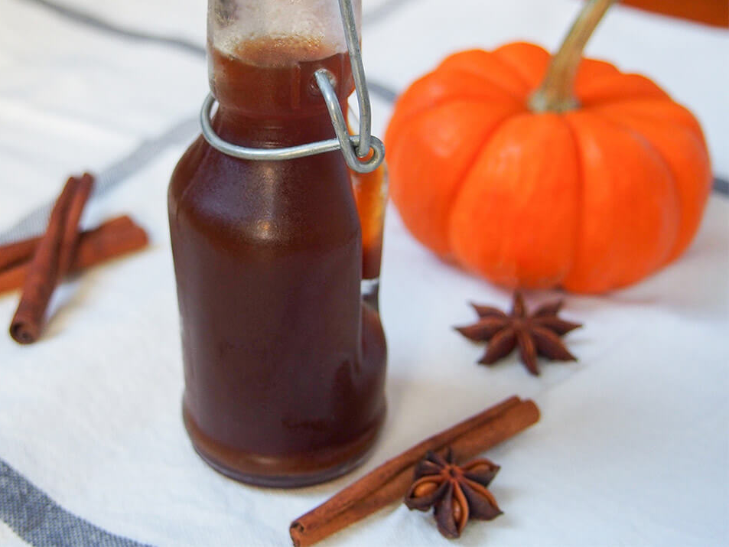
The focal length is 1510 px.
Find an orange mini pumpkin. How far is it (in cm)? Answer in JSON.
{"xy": [550, 160], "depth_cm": 33.4}
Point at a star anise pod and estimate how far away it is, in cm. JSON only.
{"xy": [521, 332], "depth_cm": 33.2}
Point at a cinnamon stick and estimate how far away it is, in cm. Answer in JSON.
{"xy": [9, 275], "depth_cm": 35.3}
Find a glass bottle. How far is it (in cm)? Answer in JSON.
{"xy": [274, 239], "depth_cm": 27.3}
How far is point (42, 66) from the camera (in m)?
0.451
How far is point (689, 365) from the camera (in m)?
0.328
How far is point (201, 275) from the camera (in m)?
0.283
